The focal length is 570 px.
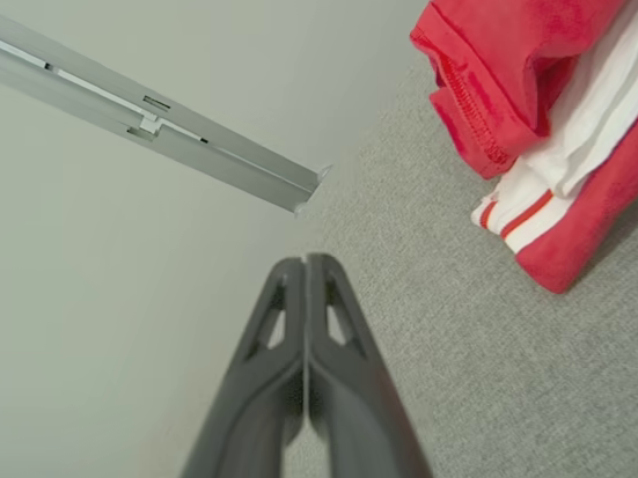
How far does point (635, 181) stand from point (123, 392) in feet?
3.306

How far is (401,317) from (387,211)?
0.076 m

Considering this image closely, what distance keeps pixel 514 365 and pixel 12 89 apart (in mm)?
720

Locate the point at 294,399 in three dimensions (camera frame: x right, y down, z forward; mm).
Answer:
(-3, 22, 78)

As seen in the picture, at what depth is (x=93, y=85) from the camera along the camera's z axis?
71.5cm

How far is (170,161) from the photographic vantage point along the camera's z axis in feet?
2.593

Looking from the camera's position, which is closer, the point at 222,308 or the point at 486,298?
the point at 486,298

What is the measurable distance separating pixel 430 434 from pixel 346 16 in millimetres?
593

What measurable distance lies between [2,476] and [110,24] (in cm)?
94.1

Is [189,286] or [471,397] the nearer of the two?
[471,397]

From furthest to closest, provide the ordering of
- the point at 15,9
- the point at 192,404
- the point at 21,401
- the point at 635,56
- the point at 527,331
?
1. the point at 21,401
2. the point at 15,9
3. the point at 192,404
4. the point at 527,331
5. the point at 635,56

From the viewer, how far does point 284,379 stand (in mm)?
78

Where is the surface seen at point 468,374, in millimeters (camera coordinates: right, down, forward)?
(58, 53, 227)

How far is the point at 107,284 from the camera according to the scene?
0.892m

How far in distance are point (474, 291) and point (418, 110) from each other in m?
0.152

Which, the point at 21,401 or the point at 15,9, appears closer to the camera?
the point at 15,9

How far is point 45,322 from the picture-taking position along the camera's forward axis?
0.917m

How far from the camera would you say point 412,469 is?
65 mm

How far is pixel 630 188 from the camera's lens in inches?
7.12

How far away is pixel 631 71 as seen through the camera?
17.7 centimetres

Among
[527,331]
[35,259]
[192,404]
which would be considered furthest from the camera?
[35,259]

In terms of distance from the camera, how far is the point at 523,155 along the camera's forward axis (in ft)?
0.720

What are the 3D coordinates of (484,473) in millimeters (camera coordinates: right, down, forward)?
(58, 83, 205)
